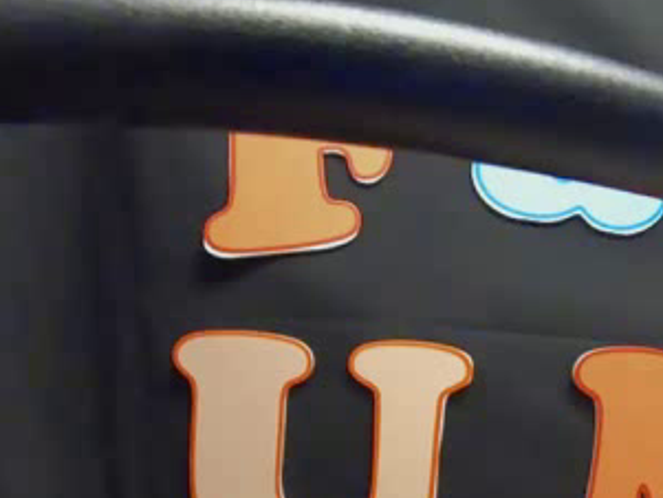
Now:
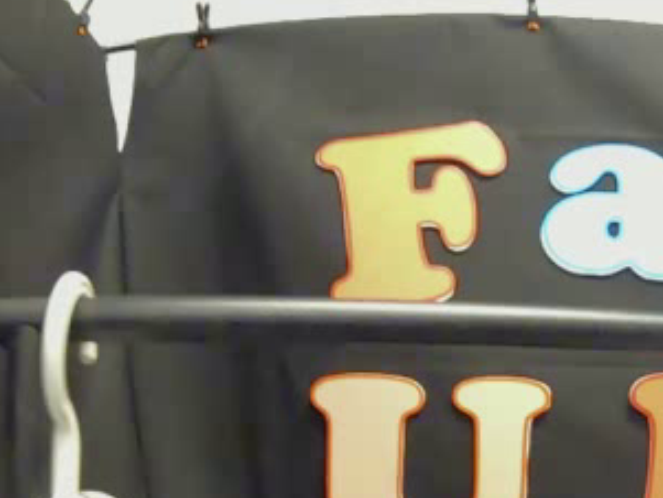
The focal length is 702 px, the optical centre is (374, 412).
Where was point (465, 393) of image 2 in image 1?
[366, 360]
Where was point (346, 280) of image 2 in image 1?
[225, 215]
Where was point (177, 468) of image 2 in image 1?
[14, 438]
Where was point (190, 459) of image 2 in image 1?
[33, 427]
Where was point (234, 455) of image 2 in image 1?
[85, 428]
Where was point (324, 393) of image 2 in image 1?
[191, 353]
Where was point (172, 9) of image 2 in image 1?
out of view
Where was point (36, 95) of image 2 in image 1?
out of view
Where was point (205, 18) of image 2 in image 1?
out of view
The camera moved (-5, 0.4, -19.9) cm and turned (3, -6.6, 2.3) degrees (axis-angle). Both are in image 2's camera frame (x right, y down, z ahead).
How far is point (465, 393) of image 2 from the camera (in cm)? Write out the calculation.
Same point in image 1: (366, 360)
Lens distortion: too large to triangulate
Estimated depth ≈ 98.9 cm
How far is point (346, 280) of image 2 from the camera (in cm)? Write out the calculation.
Same point in image 1: (225, 215)
Lens distortion: too large to triangulate
Estimated depth ≈ 102.3 cm
